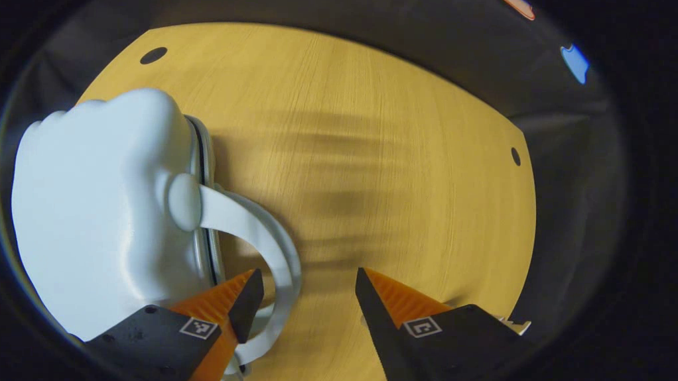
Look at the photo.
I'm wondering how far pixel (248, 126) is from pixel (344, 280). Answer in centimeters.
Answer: Roughly 22.0 cm.
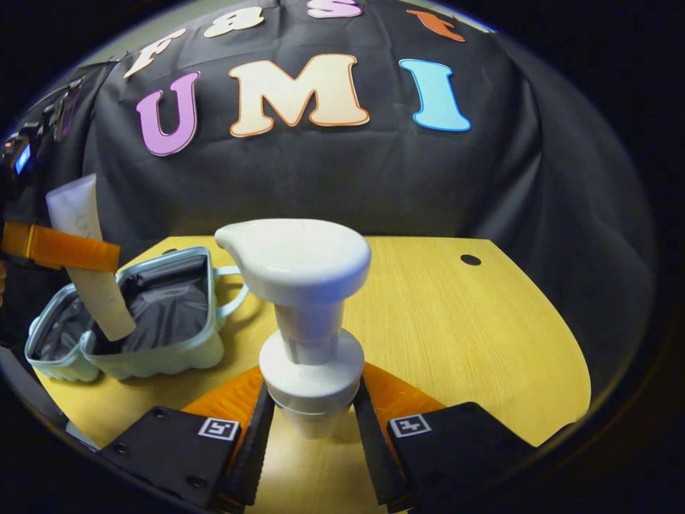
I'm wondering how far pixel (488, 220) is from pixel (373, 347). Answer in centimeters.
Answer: Roughly 60.0 cm.
